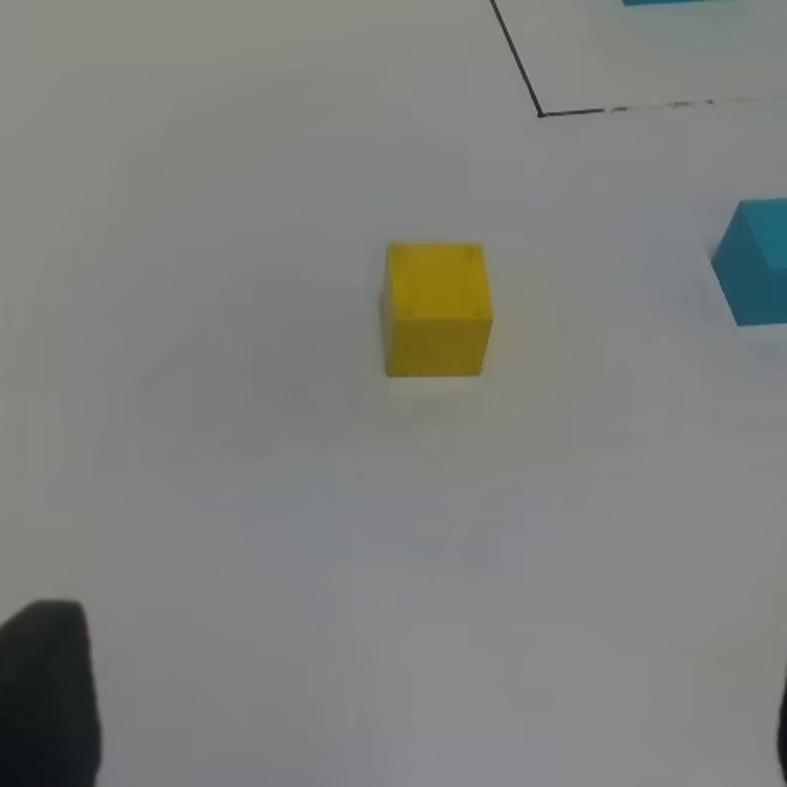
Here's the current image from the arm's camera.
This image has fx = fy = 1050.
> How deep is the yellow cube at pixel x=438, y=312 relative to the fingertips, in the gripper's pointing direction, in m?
0.287 meters
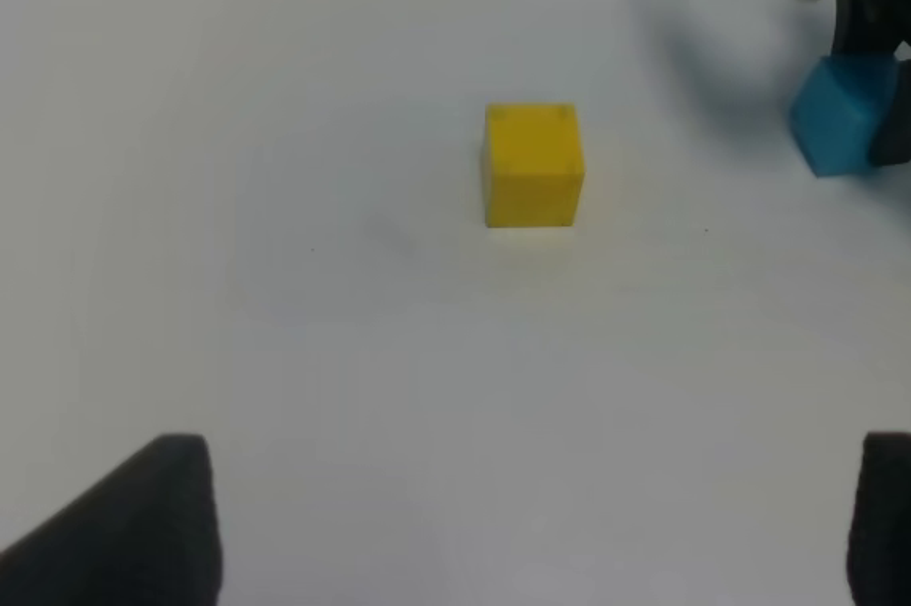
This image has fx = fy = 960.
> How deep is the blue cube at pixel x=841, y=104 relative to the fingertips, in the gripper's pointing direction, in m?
0.334 meters
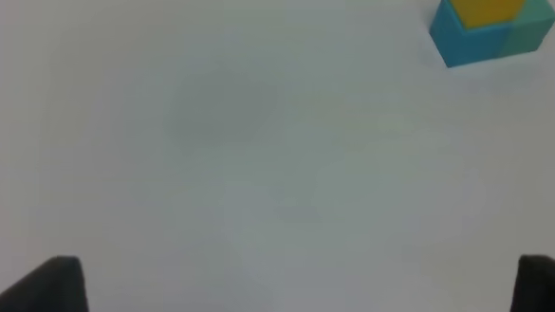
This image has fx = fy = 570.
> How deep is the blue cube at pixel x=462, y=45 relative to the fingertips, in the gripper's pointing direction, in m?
0.330 meters
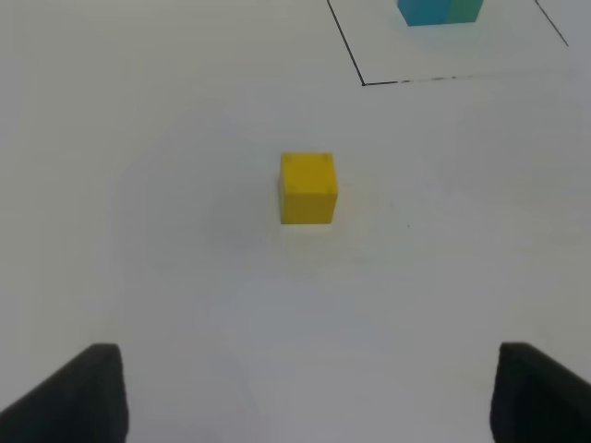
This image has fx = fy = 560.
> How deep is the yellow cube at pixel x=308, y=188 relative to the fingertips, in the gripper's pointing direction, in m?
0.287 meters
